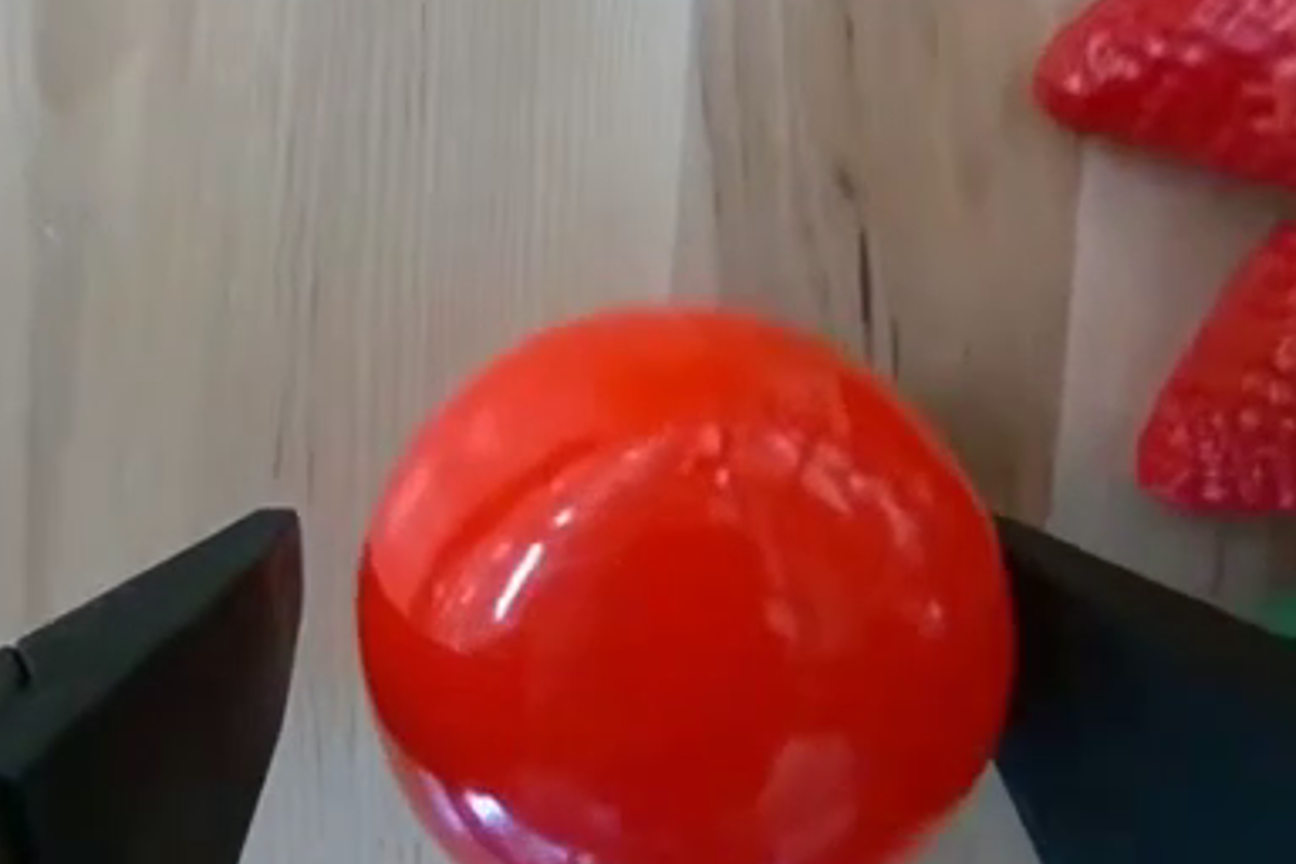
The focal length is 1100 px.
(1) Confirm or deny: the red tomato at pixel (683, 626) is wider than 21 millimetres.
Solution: yes
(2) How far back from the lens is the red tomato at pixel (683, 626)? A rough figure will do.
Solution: Close to 3 inches.
